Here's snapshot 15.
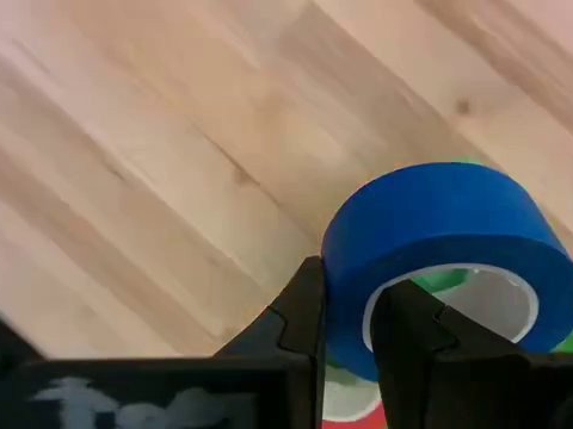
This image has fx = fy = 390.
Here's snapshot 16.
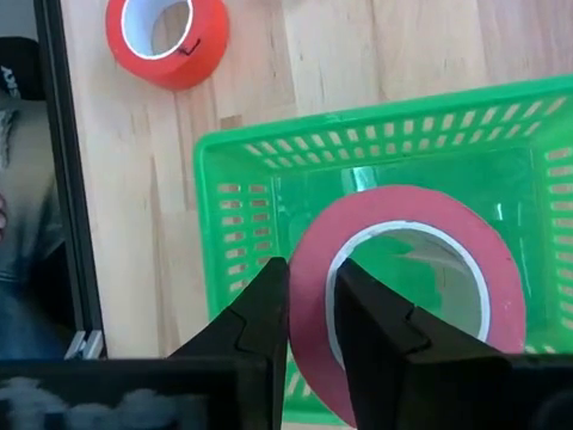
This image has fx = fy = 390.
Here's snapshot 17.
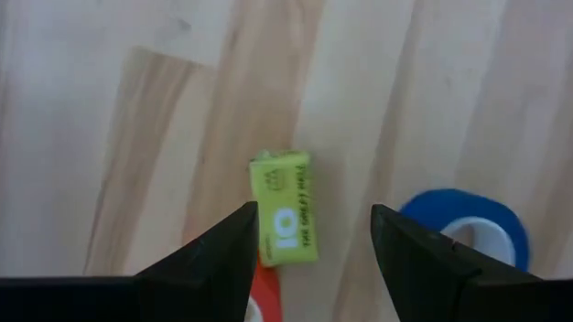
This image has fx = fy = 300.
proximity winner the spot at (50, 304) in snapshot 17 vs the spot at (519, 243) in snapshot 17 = spot at (50, 304) in snapshot 17
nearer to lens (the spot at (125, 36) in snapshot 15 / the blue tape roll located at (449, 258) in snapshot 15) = blue tape roll located at (449, 258) in snapshot 15
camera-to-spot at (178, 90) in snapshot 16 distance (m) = 0.206
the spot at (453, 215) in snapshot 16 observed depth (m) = 0.100
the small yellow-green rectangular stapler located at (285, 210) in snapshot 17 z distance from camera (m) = 0.141
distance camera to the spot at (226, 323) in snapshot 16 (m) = 0.070
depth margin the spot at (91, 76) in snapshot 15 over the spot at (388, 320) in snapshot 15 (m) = 0.140
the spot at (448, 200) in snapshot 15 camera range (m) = 0.084
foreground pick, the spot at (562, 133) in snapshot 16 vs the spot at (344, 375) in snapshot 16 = spot at (344, 375) in snapshot 16
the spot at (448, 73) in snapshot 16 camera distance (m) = 0.170
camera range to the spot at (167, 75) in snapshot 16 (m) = 0.192
